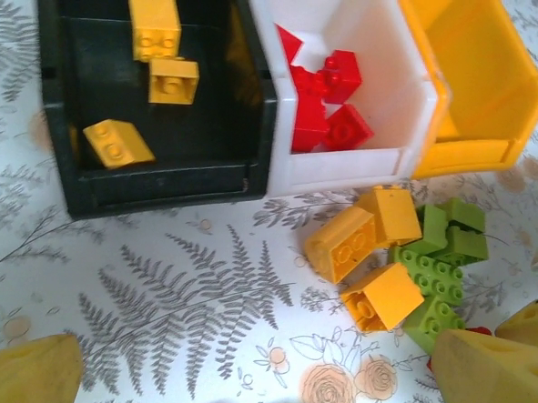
Would taping a card over the right half of the image leave the white bin seen at <395, 99> mostly uncovered?
A. yes B. no
B

Pushing the white bin seen at <395, 99> leftward: does that bring it nearer the image centre?
A. yes B. no
A

